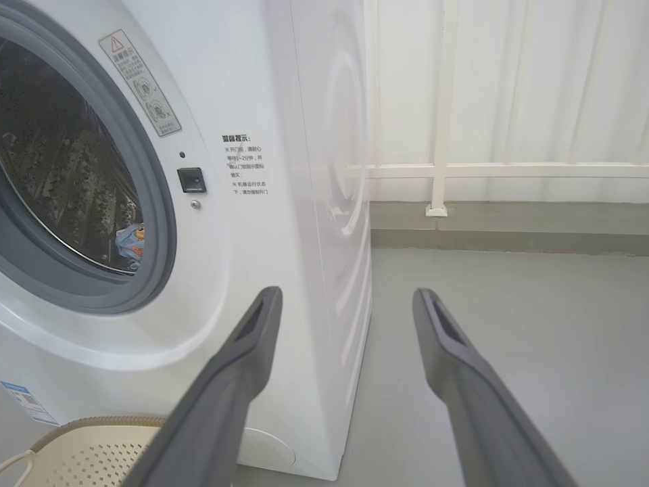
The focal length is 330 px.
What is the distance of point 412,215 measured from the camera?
1.21 m

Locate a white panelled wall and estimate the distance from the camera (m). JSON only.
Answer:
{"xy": [547, 88], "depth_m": 1.024}

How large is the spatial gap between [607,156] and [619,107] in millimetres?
146

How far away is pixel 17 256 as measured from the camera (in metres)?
0.44

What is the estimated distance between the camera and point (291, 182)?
10.68 inches

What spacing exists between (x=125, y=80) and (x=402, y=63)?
3.338 feet

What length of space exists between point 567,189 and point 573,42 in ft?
1.51

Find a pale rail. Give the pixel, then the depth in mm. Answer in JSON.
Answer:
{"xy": [514, 170], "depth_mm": 1086}

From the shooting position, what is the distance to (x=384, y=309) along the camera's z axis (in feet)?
2.81

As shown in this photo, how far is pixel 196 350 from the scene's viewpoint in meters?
0.38

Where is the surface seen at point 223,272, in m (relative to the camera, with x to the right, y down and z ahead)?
(-0.102, 0.030, 0.333)

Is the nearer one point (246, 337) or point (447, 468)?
point (246, 337)

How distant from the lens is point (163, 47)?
24.2 cm

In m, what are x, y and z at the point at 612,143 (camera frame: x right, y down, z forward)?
(0.914, -0.322, 1.025)

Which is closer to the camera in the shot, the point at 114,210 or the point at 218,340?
the point at 218,340

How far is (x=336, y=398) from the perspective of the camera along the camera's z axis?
44.4 cm

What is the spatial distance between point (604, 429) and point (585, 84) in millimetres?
981

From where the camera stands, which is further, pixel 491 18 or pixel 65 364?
pixel 491 18

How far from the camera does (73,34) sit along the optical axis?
0.895 ft
